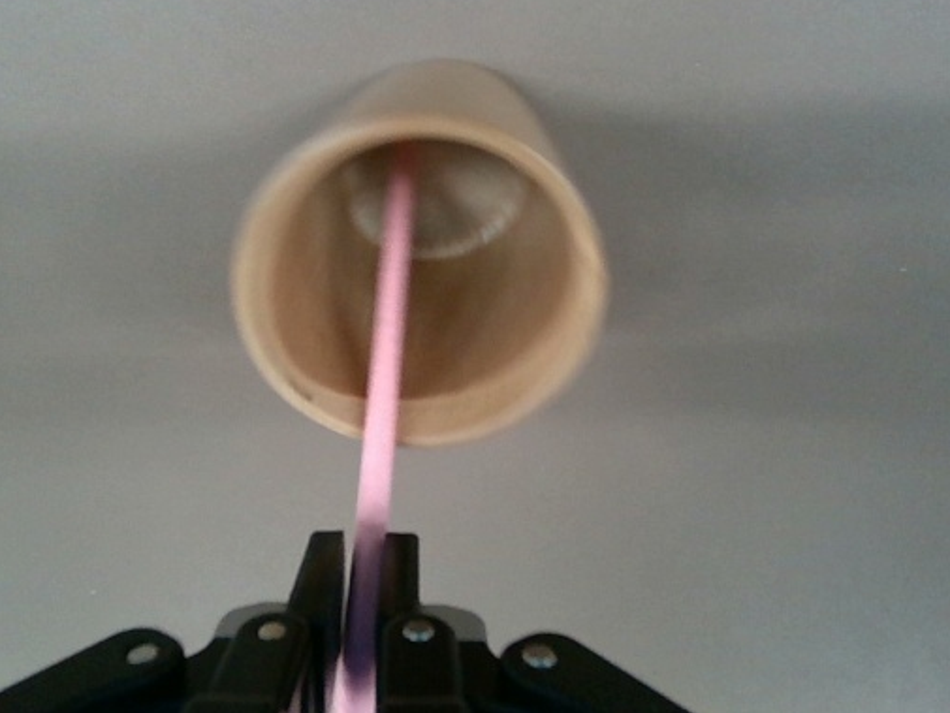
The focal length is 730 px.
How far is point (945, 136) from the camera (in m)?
0.26
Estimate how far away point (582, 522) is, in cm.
33.5
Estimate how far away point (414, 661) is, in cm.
10.9
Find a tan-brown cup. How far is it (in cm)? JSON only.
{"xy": [508, 277], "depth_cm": 24.9}
